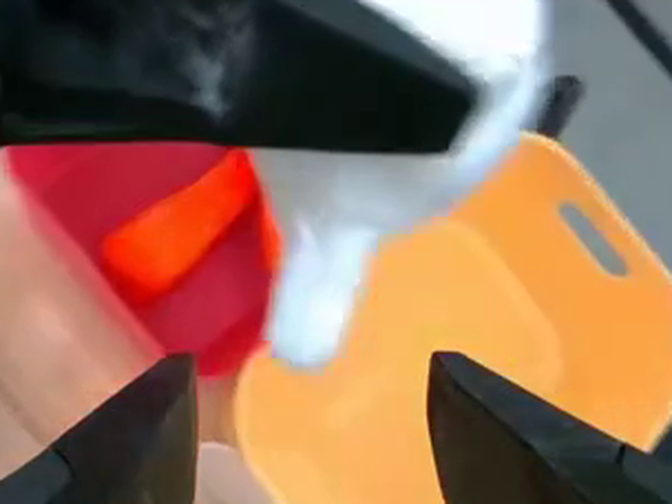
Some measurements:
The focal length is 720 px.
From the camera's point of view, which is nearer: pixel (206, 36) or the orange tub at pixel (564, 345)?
pixel (206, 36)
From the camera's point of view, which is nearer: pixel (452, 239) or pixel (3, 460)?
pixel (3, 460)
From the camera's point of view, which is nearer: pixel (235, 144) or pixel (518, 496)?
pixel (518, 496)
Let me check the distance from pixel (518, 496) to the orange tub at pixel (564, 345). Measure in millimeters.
327 mm
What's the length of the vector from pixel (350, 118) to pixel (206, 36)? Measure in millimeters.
23 mm
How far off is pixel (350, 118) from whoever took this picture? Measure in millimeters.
103 mm
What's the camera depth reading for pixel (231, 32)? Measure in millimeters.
98 mm
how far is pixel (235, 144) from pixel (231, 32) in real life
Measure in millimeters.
18 mm
